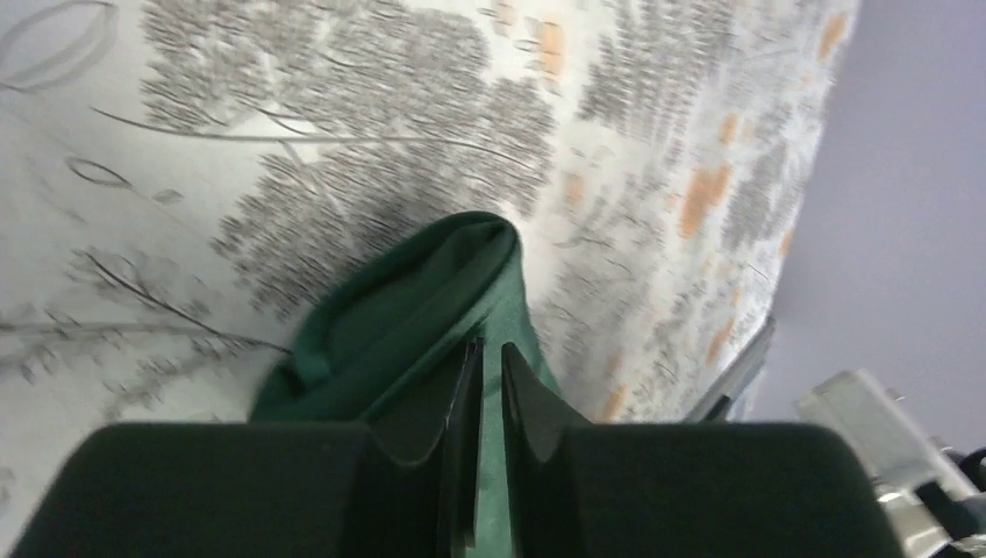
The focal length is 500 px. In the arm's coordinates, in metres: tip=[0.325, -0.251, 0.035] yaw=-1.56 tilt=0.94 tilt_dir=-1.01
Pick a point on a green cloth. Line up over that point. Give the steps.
Green cloth: pixel (436, 295)
Spot straight below the gripper: (428, 319)
Offset right in the image ~ -0.015 m
Offset up in the image ~ 0.020 m
Image right, in the arm's axes = (cos(yaw), sin(yaw)) = (cos(-1.56), sin(-1.56)) = (0.011, -1.000)
Image up, in the arm's axes = (-sin(yaw), cos(yaw)) = (1.000, 0.011)
Move = offset right * image right + offset up * image up = -0.015 * (0.011, -1.000) + 0.020 * (1.000, 0.011) = (0.020, 0.015) m
Goal = tip + move = (0.325, -0.251) + (0.020, 0.015) = (0.345, -0.236) m
Length of the move = sqrt(0.020**2 + 0.015**2) = 0.025 m
Lined up before the move (within 0.02 m)? 0.025 >= 0.02, so no
